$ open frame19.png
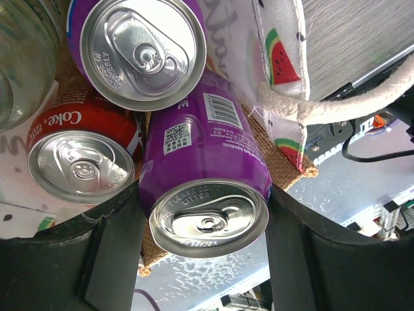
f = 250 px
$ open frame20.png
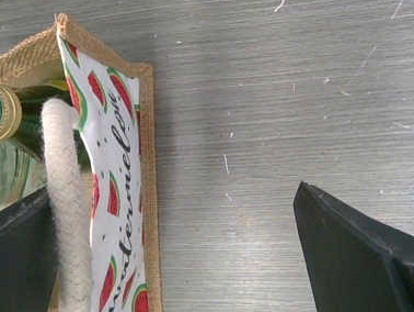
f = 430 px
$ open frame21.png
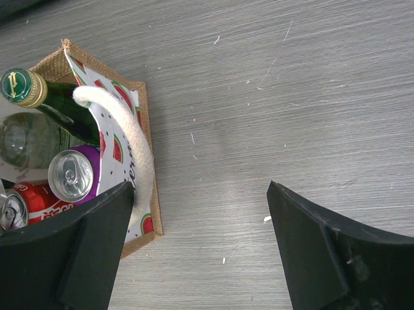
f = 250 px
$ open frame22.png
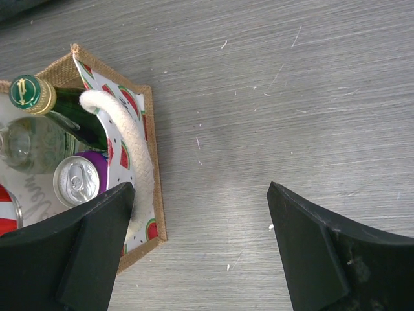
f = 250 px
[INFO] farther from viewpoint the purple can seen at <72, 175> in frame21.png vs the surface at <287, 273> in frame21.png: The purple can seen at <72, 175> in frame21.png.
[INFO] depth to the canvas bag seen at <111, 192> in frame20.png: 24.8 cm.
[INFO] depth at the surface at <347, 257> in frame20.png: 10.5 cm.
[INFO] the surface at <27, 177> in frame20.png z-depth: 30.4 cm.
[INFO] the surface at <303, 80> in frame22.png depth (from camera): 32.0 cm.
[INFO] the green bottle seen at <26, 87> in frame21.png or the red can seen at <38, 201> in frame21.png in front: The green bottle.
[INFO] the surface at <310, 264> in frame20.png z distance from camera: 13.7 cm.
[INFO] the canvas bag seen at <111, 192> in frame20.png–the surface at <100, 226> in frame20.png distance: 2.5 cm.
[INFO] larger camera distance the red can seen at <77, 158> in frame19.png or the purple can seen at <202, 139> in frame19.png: The red can.
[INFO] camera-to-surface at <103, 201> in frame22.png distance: 11.1 cm.
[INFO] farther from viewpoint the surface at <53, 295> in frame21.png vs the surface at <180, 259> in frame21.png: The surface at <180, 259> in frame21.png.
